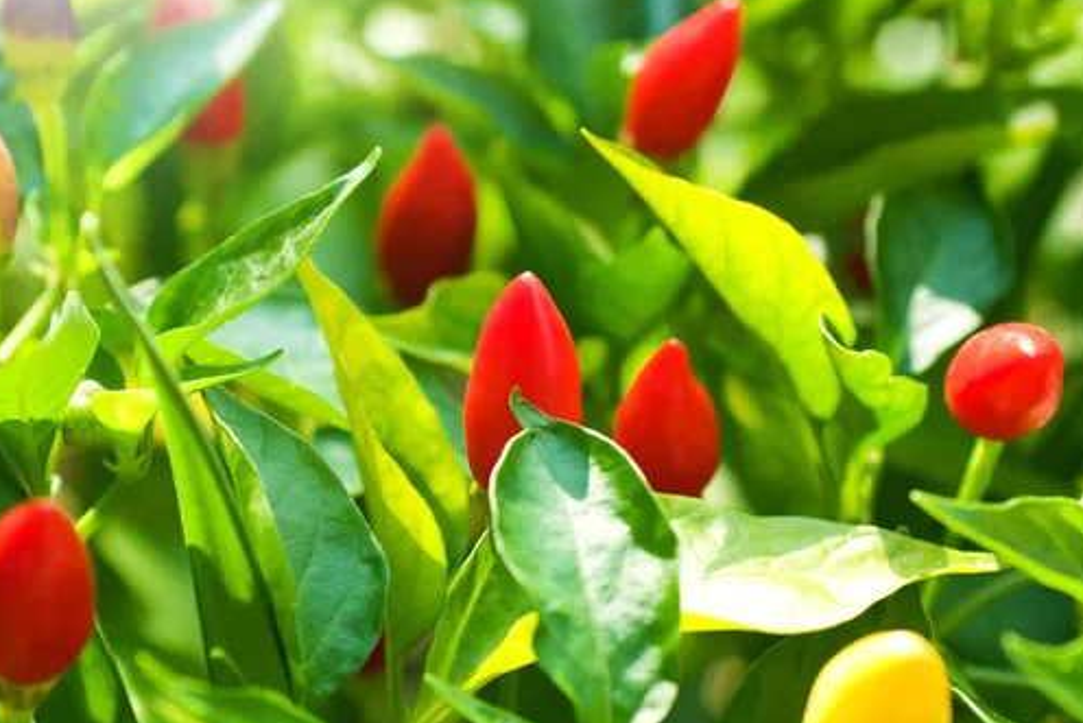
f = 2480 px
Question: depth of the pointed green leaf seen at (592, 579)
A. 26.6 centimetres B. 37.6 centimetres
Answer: A

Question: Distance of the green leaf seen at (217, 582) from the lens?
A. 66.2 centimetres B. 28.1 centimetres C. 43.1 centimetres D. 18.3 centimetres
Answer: B

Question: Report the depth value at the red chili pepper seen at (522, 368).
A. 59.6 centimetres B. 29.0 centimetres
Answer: B

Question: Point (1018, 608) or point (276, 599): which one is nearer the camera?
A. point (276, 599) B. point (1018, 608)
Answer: A

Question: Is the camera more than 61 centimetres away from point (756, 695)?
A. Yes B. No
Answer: B

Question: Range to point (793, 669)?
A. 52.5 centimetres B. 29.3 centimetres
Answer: B

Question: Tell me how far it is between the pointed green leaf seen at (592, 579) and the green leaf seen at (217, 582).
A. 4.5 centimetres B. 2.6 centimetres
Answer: A

